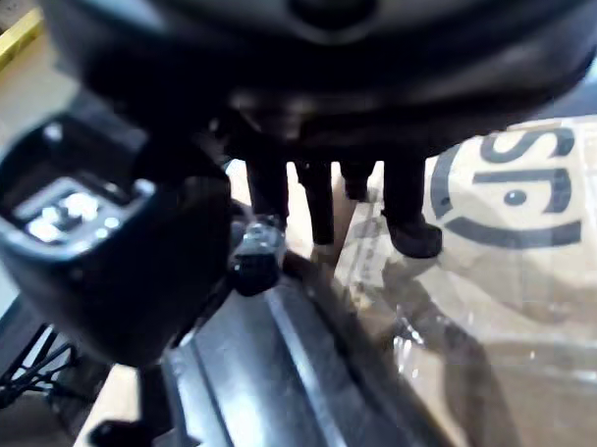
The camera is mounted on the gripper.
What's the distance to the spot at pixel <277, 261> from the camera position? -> 12.3 centimetres.
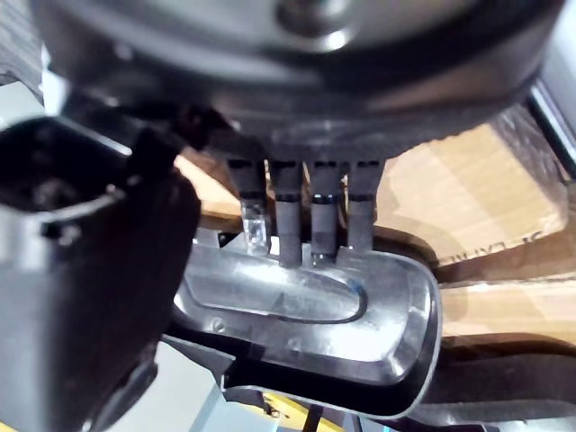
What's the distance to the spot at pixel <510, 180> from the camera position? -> 15.4 centimetres.
